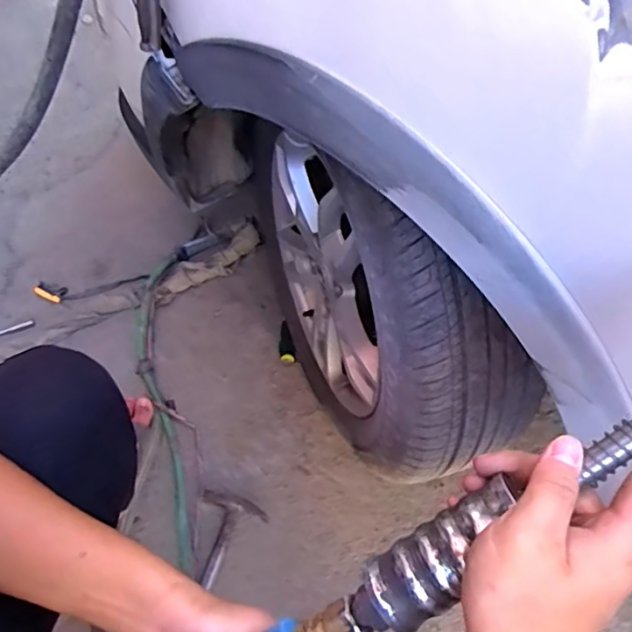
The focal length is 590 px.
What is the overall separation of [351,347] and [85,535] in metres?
0.45

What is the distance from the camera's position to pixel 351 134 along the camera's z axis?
0.50 meters

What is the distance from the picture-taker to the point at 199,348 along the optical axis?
112.7 cm

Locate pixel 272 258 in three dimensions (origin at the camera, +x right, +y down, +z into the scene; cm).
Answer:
(-9.0, -11.8, 122.2)

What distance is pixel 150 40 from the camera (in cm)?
63.4

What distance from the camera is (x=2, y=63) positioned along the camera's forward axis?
64.78 inches

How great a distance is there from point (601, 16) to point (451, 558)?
1.032 ft

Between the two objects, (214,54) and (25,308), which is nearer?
(214,54)

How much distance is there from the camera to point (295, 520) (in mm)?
965

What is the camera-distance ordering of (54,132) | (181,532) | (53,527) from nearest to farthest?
(53,527), (181,532), (54,132)

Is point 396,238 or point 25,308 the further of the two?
point 25,308

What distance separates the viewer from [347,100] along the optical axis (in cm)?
48.4

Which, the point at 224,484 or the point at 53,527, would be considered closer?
the point at 53,527

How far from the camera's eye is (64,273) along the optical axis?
1222mm

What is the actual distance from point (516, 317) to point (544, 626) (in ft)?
0.85

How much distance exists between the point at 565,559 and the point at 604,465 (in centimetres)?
6.2

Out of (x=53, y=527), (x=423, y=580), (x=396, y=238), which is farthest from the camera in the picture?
(x=396, y=238)

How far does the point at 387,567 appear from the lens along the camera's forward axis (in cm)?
34.4

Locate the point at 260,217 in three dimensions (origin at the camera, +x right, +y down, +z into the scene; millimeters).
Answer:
(-113, -199, 1203)

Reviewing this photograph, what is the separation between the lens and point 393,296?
1.909 feet

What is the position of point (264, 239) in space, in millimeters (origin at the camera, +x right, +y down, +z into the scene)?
(-106, -157, 1217)

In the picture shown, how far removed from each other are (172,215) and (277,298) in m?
0.30

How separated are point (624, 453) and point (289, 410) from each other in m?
0.79
